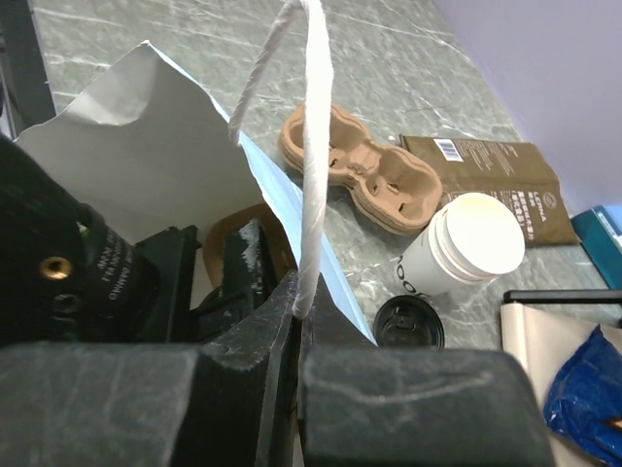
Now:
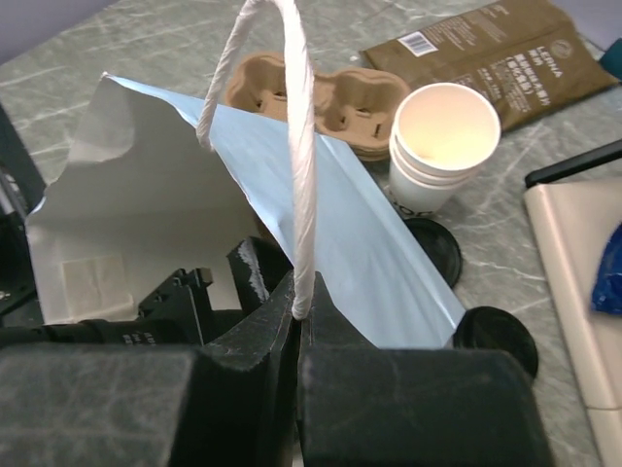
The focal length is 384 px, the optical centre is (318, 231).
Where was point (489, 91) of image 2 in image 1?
hidden
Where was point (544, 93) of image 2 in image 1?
[531, 230]
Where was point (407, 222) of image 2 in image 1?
[405, 297]
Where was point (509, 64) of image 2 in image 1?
[513, 196]
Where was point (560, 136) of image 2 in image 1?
[532, 268]
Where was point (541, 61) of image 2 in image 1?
[534, 204]
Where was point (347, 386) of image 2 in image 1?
on the gripper
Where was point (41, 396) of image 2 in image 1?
on the gripper
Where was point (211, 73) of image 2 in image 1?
[264, 95]
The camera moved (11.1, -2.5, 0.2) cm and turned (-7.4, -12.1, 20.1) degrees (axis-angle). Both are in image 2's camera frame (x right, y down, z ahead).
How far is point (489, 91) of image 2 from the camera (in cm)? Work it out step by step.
Same point in image 1: hidden, so can't triangulate
Estimated depth ≈ 46.7 cm
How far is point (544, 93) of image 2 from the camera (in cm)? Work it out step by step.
Same point in image 1: (531, 230)
Lens distortion: small
With the camera's turn undone = (531, 230) rotated by (7.4, 12.1, -20.1) degrees = (632, 74)
Shift in x = 632 - 544 = 88 px
Pixels from centre = 632 - 318 = 314 px
Depth = (focal length × move right - pixels from centre × move ahead) / shift = (384 × 11.1 - 314 × 0.2) / 88 = (4262.4 - 62.8) / 88 = 4199.6 / 88 = 47.7 cm
